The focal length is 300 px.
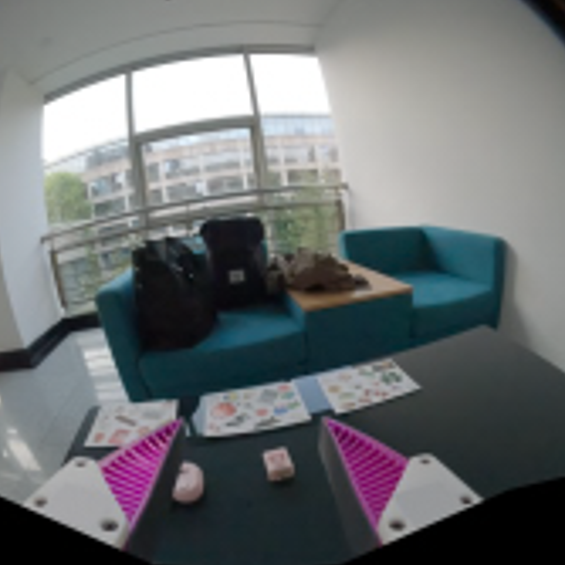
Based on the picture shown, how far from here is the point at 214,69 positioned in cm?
251.1

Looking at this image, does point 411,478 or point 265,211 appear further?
point 265,211

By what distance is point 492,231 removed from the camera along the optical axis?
122.1 cm

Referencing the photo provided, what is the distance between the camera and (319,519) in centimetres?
30.9

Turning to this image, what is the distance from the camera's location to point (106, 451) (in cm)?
43.8

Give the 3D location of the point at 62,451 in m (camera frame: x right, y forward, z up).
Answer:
(-1.051, 0.952, -0.812)

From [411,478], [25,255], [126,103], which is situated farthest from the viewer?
[126,103]

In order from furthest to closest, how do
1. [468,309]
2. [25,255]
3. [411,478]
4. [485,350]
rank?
[25,255]
[468,309]
[485,350]
[411,478]

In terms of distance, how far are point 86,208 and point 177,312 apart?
2.52 metres

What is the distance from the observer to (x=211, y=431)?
1.678 feet

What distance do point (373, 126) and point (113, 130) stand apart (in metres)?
2.54

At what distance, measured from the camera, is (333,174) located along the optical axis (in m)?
2.95

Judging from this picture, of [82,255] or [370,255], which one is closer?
[370,255]

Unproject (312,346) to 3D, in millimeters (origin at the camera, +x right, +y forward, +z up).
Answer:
(109, 1012, -221)

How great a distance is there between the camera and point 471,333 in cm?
78.7

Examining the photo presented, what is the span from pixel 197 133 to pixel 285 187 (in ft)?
3.50

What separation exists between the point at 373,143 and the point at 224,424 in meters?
2.35

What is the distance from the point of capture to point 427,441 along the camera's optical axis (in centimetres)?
42.2

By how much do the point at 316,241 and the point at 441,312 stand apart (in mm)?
2004

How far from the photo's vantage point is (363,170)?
246.1 centimetres

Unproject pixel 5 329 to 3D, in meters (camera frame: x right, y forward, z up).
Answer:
(-2.437, 1.709, -0.362)

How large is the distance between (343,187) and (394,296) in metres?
2.10

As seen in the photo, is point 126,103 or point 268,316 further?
point 126,103
